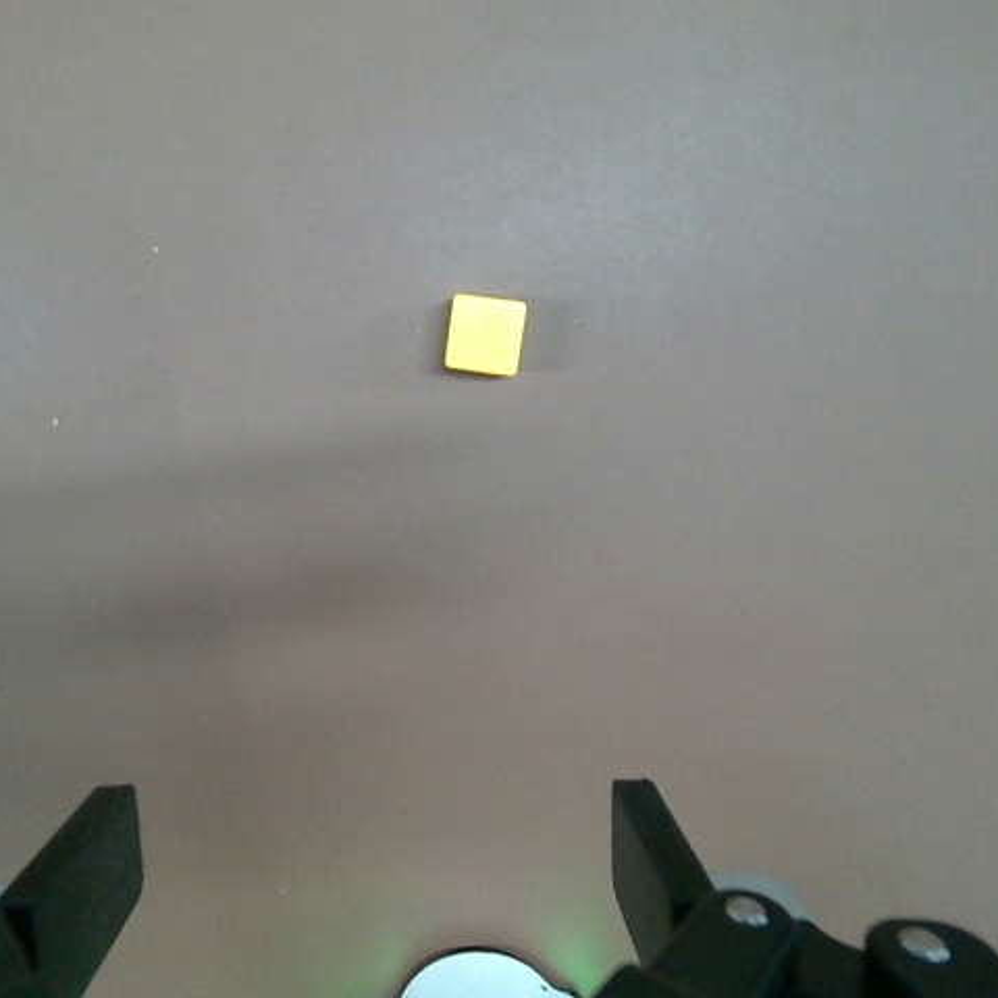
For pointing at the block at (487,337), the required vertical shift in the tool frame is up.
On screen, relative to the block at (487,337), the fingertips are lower.
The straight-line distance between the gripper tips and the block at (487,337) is 44cm.
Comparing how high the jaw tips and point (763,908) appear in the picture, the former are higher.
